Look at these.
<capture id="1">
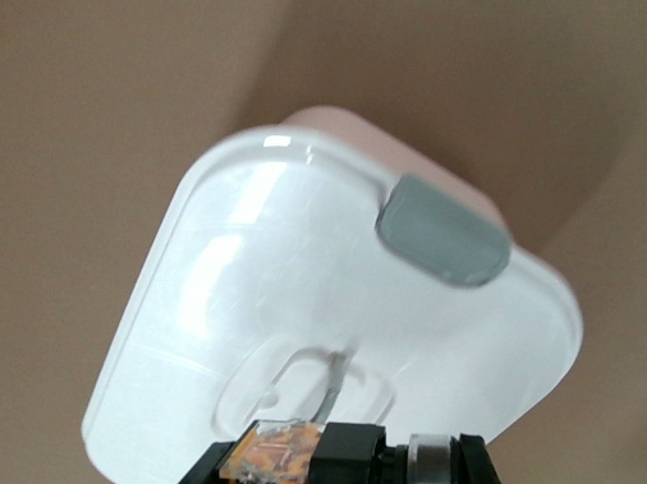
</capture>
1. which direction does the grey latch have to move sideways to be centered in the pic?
left
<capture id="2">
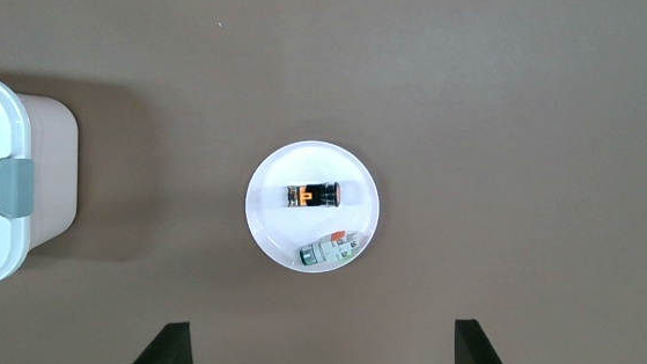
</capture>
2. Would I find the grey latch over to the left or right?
left
